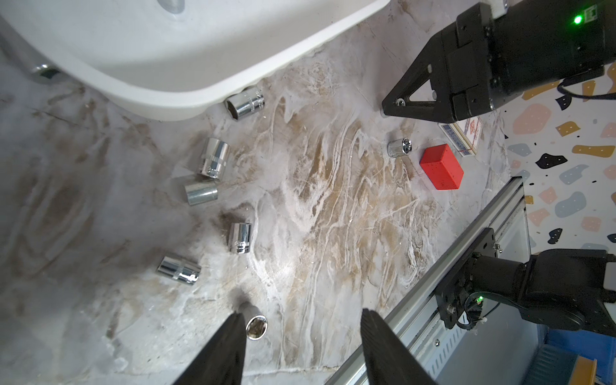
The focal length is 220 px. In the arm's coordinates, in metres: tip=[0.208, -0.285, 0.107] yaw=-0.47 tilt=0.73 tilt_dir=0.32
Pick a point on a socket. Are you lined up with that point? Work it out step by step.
Socket: pixel (256, 326)
Where the gripper would land if lowered straight down: (241, 270)
Gap right in the picture ≈ 0.003 m
Gap up in the picture ≈ -0.032 m
Picture right, in the arm's axes = (cos(yaw), sin(yaw)) = (cos(-0.47), sin(-0.47)) = (0.892, -0.453)
Picture up, in the arm's axes = (-sin(yaw), cos(yaw)) = (0.453, 0.892)
Move = gap right × picture right + gap up × picture up = 0.003 × (0.892, -0.453) + (-0.032) × (0.453, 0.892) = (-0.012, -0.030) m
Target = tip + move = (0.208, -0.285) + (-0.012, -0.030) = (0.196, -0.315) m
Distance to move = √((-0.012)² + (-0.030)²) = 0.032 m
Lined up (within 0.02 m)? 0.032 ≥ 0.02, so no
